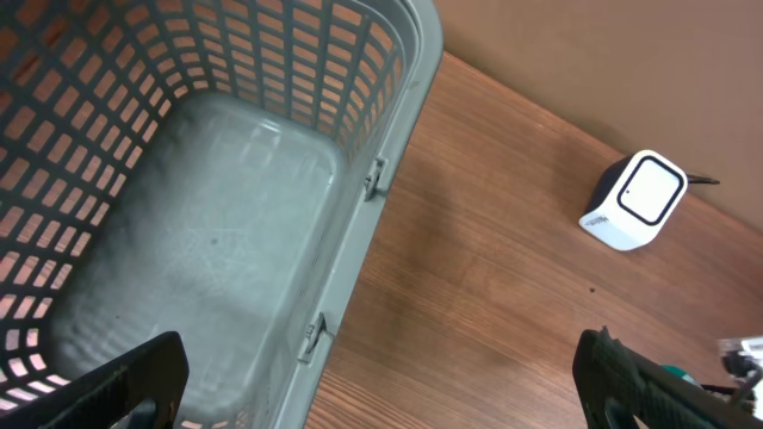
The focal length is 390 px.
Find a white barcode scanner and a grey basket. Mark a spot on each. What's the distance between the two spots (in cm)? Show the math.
White barcode scanner: pixel (639, 191), depth ~ 53.3 cm
Grey basket: pixel (208, 118), depth ~ 51.5 cm
Offset across the image ~ 59.8 cm
Depth offset = 53.3 - 51.5 = 1.8 cm
Straight-line distance = sqrt(offset across the image**2 + depth offset**2) = sqrt(59.8**2 + 1.8**2) = 59.8 cm
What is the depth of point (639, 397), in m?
0.071
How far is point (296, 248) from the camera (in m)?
0.492
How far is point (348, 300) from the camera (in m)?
0.223
